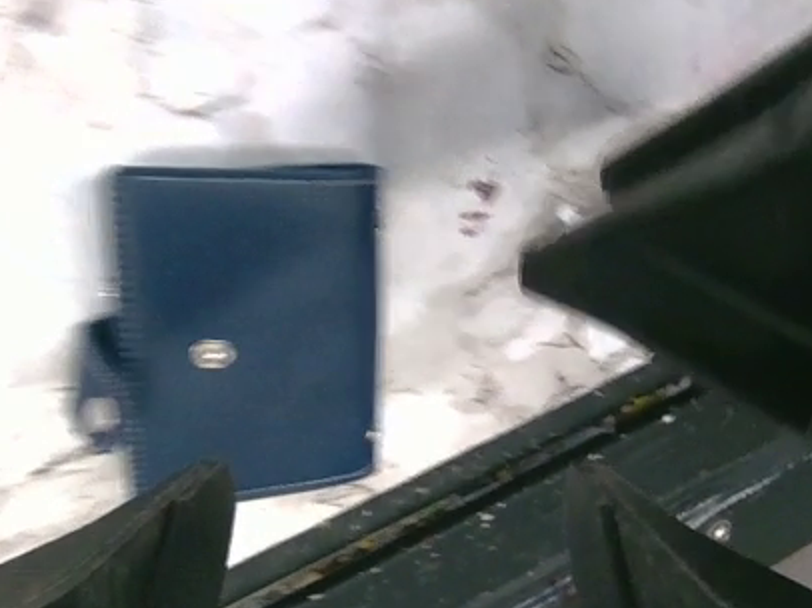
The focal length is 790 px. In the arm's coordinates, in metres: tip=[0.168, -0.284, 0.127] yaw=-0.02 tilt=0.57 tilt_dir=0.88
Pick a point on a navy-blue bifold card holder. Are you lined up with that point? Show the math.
Navy-blue bifold card holder: pixel (233, 357)
Going straight down, the gripper lands at: (286, 315)
Offset right in the picture ≈ -0.017 m
Offset up in the picture ≈ -0.010 m
Picture right, in the arm's axes = (cos(yaw), sin(yaw)) = (cos(-0.02), sin(-0.02)) = (1.000, -0.020)
Picture up, in the arm's axes = (-sin(yaw), cos(yaw)) = (0.020, 1.000)
Move = offset right × picture right + offset up × picture up = -0.017 × (1.000, -0.020) + (-0.010) × (0.020, 1.000) = (-0.017, -0.010) m
New position = tip + move = (0.168, -0.284) + (-0.017, -0.010) = (0.151, -0.294) m
Distance to move = √((-0.017)² + (-0.010)²) = 0.01972 m
Lined up (within 0.02 m)? 0.01972 < 0.02, so yes
